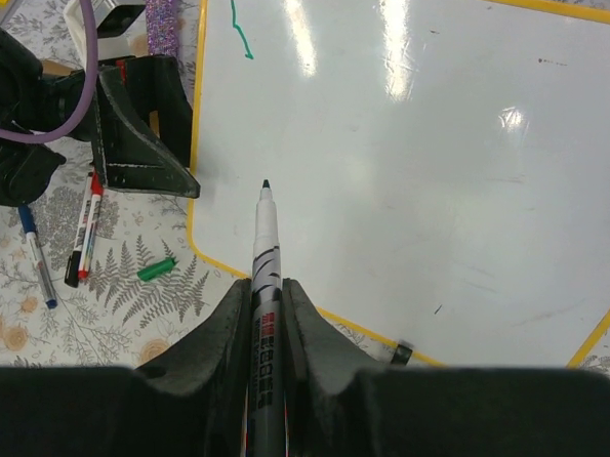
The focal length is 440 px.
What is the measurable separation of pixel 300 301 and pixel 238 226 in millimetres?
299

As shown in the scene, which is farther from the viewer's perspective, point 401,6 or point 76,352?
point 76,352

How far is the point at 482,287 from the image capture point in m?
0.34

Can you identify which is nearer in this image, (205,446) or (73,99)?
(205,446)

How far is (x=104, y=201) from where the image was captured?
1.686 feet

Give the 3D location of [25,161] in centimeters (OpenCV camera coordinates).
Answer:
(-25.2, -6.1, 37.8)

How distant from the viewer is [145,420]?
0.04 m

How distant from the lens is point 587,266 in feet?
1.01

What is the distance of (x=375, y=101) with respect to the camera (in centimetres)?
31.6

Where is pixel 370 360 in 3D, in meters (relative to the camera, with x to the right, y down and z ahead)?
(0.012, 0.025, 0.084)

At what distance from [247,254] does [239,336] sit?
32.9 cm

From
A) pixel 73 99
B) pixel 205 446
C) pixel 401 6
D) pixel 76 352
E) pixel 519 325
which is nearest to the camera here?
pixel 205 446

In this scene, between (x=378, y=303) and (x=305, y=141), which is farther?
(x=378, y=303)

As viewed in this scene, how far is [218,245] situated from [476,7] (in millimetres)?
288

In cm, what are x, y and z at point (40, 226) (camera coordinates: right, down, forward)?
(-32.3, -0.2, 51.5)

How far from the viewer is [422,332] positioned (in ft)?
1.25

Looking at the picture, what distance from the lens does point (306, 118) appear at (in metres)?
0.34

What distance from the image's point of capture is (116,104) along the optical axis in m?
0.33

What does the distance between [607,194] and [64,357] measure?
1.657ft

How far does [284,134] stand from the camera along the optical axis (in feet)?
1.16

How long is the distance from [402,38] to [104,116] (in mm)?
230

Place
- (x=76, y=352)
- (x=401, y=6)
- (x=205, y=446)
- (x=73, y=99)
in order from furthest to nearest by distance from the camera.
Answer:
(x=76, y=352) > (x=73, y=99) > (x=401, y=6) > (x=205, y=446)

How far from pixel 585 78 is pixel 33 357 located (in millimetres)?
549
